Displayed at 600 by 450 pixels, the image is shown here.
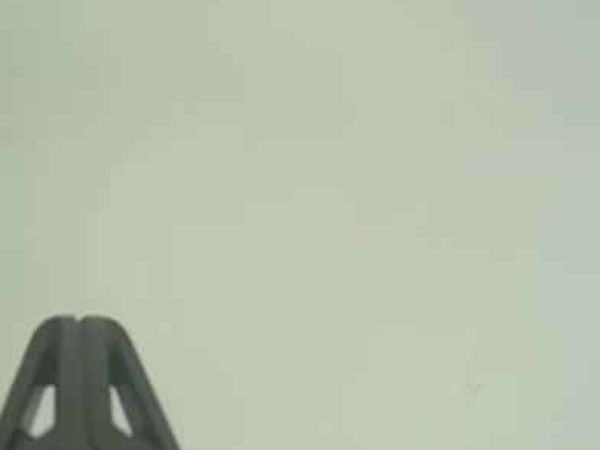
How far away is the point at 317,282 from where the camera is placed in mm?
641

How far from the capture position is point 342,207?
63.2cm

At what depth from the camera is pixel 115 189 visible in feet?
1.98

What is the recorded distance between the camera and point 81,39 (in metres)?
0.55

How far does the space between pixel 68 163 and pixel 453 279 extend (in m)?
0.32

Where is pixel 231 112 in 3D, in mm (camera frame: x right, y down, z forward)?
(-52, -86, 597)

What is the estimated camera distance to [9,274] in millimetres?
615

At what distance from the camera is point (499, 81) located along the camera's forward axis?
2.028 ft

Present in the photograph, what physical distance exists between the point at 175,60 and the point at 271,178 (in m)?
0.12

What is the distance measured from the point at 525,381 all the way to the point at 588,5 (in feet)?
0.98

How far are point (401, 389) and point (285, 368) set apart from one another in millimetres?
103

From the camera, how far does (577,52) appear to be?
0.62m

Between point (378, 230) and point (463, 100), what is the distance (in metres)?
0.11

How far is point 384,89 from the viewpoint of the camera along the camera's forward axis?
0.61 meters

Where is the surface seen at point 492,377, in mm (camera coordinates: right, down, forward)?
(158, 131, 699)

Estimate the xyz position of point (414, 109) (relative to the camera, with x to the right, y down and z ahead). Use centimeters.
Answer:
(7.9, -8.3, 61.7)

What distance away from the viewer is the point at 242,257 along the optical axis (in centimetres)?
63.1

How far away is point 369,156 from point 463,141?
0.07m
